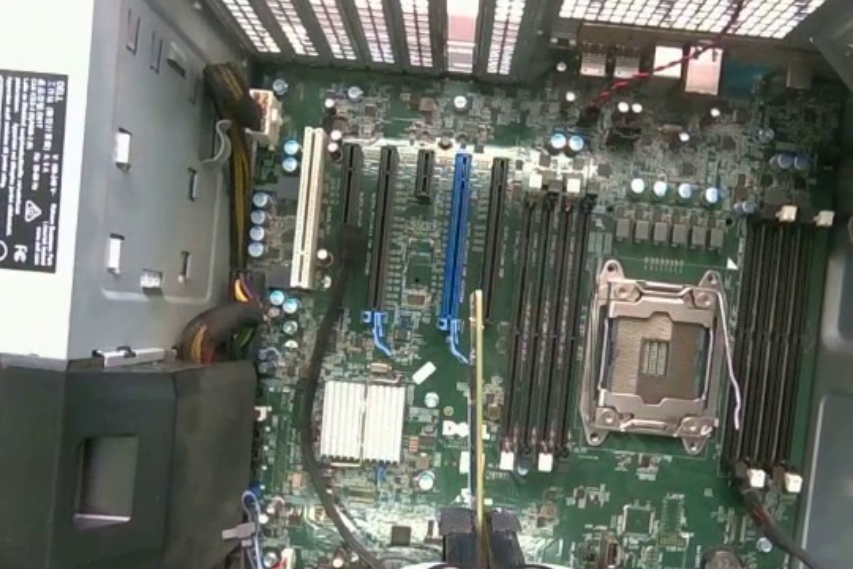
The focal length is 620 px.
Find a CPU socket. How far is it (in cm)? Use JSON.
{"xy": [654, 337], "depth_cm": 34.5}
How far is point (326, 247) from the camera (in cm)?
34.4
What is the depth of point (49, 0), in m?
0.199
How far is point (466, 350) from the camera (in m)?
0.348
